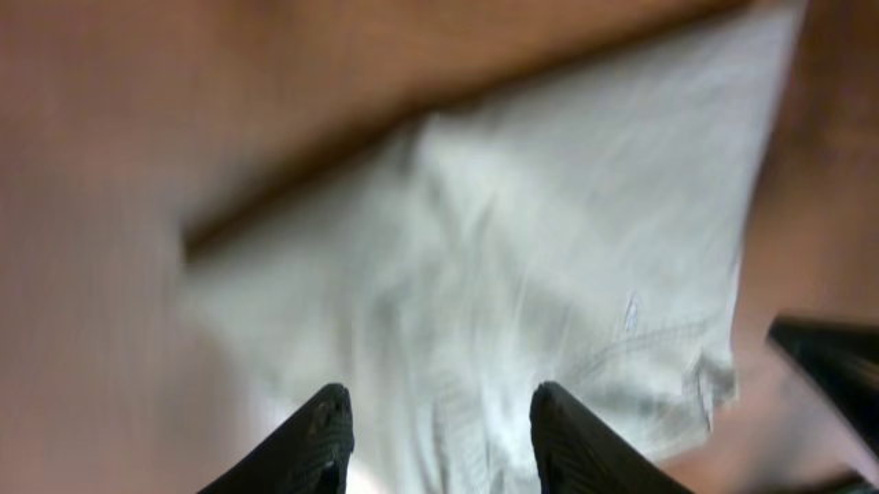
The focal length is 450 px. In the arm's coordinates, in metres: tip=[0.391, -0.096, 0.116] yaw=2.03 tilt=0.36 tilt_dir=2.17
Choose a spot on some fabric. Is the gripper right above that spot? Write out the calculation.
Fabric: pixel (511, 260)
Where the gripper would land: (345, 218)
Offset right in the picture ≈ 0.087 m
Offset up in the picture ≈ -0.033 m
Picture right, in the arm's axes = (cos(yaw), sin(yaw)) = (cos(2.03), sin(2.03)) = (-0.443, 0.896)
Picture up, in the arm's axes = (-sin(yaw), cos(yaw)) = (-0.896, -0.443)
Move = offset right × picture right + offset up × picture up = 0.087 × (-0.443, 0.896) + (-0.033) × (-0.896, -0.443) = (-0.009, 0.093) m
New position = tip + move = (0.391, -0.096) + (-0.009, 0.093) = (0.382, -0.003) m
Length of the move = √((-0.009)² + 0.093²) = 0.093 m
Lined up (within 0.02 m)? 0.093 ≥ 0.02, so no
